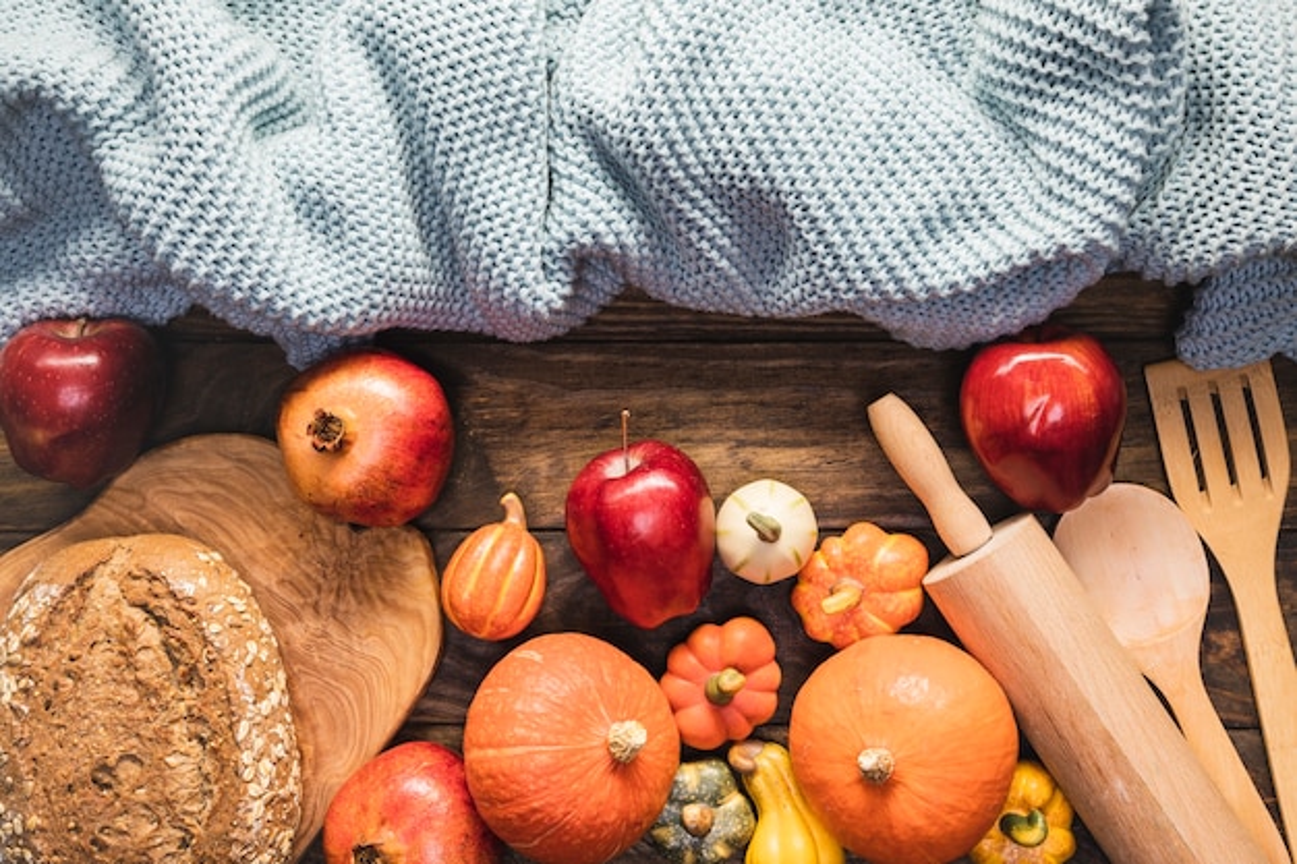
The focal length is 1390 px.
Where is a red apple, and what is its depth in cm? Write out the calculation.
Position in the image: (645, 531)
Edges: (624, 444), (666, 620)
Span in pixels = sqrt((666 - 624)**2 + (620 - 444)**2) = 181 px
Physical span ~ 7.9 cm
Depth = focal length * physical span / span in pixels = 1390 * 7.9 / 181 = 60.7 cm
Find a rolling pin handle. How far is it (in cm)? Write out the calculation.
Position in the image: (929, 475)
Edges: (879, 398), (976, 548)
Span in pixels = sqrt((976 - 879)**2 + (548 - 398)**2) = 179 px
Physical span ~ 8.0 cm
Depth = focal length * physical span / span in pixels = 1390 * 8.0 / 179 = 62.1 cm
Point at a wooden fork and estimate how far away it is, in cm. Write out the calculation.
Position in the image: (1240, 523)
Edges: (1206, 373), (1293, 842)
Span in pixels = sqrt((1293 - 1206)**2 + (842 - 373)**2) = 477 px
Physical span ~ 22.1 cm
Depth = focal length * physical span / span in pixels = 1390 * 22.1 / 477 = 64.4 cm
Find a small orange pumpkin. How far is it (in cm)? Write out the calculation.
Position in the image: (496, 577)
Edges: (477, 637), (521, 500)
Span in pixels = sqrt((521 - 477)**2 + (637 - 500)**2) = 144 px
Physical span ~ 6.4 cm
Depth = focal length * physical span / span in pixels = 1390 * 6.4 / 144 = 61.8 cm
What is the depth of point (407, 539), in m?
0.648
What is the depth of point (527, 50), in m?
0.597
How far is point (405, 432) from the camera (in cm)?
61.4
